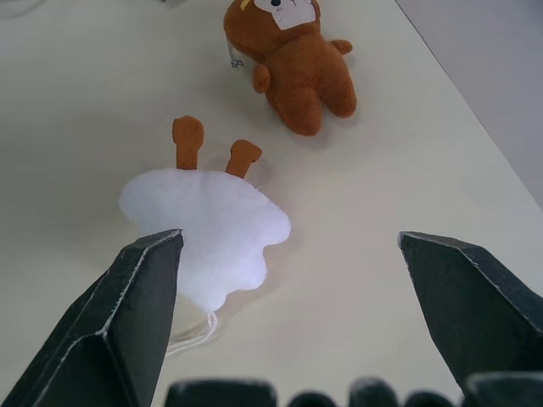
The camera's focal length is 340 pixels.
what is distance of the spot at pixel (230, 253) to the camera
Measure in centimeters. Answer: 17.4 cm
Given 13 cm, is the spot at pixel (531, 292) nearer the camera than that? Answer: Yes
Which object has the greater depth, the spot at pixel (325, 246) or the spot at pixel (216, 347)? Answer: The spot at pixel (325, 246)
Estimate the camera's range to the spot at pixel (309, 145). Measure in centimeters. Answer: 24.3 cm
Estimate how far from the lens the spot at pixel (318, 131) is. Measure in centimeters. Answer: 23.0 cm
Compute the depth of the spot at pixel (292, 281) in camera coordinates. Measure in centimeters. Answer: 20.9 cm
